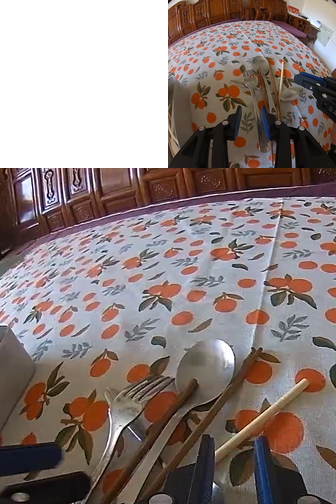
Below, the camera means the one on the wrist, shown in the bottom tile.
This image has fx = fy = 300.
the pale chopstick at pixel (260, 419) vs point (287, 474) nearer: Point (287, 474)
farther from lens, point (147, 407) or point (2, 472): Point (147, 407)
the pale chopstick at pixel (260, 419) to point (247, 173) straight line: 116.8 cm
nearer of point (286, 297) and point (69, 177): Point (286, 297)
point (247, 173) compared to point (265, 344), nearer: Point (265, 344)
